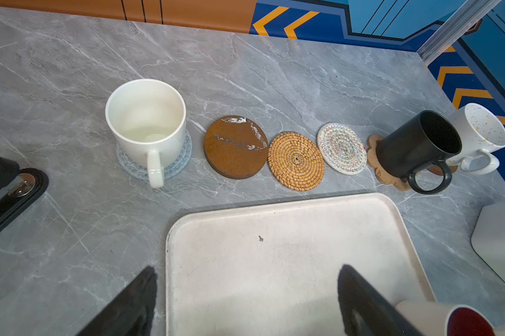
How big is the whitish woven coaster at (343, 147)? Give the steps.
Physical span ≈ 10.8 cm
Opposite edges: (328, 122), (355, 174)
Apparent span = sqrt((355 - 328)^2 + (174 - 122)^2) = 59 px
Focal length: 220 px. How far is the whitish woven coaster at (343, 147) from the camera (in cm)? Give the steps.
Distance from the camera = focal length * physical span / apparent span = 220 * 10.8 / 59 = 40.3 cm
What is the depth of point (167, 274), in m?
0.263
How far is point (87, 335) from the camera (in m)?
0.061
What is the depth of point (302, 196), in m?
0.367
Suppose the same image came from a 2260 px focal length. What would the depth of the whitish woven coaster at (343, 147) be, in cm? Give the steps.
Distance from the camera = focal length * physical span / apparent span = 2260 * 10.8 / 59 = 413.7 cm
